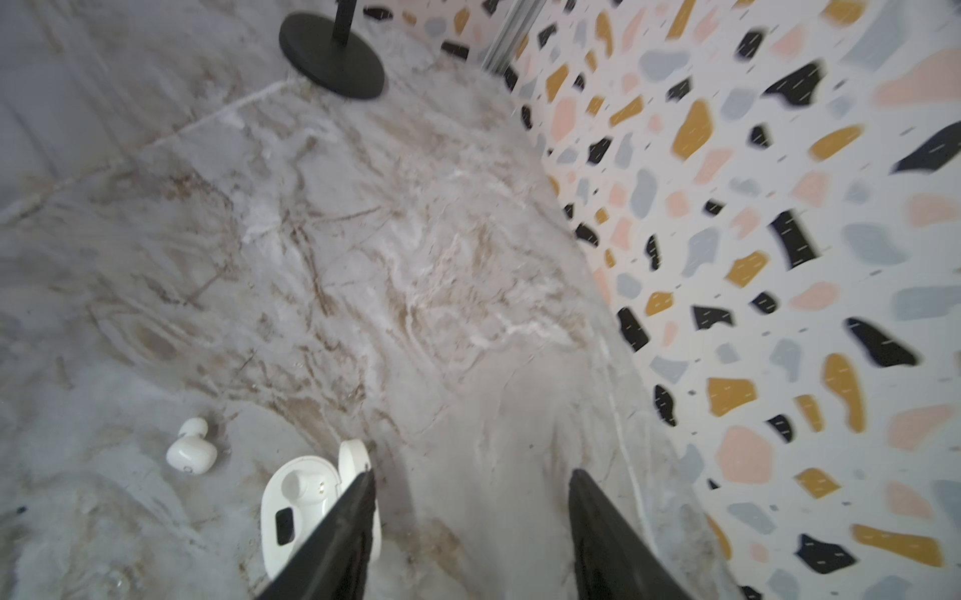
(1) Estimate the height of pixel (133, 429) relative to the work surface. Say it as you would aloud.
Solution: zero inches
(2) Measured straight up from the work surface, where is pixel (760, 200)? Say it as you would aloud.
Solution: eight inches
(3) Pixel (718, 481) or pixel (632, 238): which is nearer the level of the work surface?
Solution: pixel (718, 481)
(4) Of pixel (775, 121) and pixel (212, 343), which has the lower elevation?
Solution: pixel (212, 343)
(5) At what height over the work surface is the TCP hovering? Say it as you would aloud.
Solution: six inches
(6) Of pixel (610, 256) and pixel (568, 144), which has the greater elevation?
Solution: pixel (568, 144)
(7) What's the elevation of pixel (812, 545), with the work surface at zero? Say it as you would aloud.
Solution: three inches
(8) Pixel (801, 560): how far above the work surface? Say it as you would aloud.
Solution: two inches
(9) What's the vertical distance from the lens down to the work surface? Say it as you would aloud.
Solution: ten inches
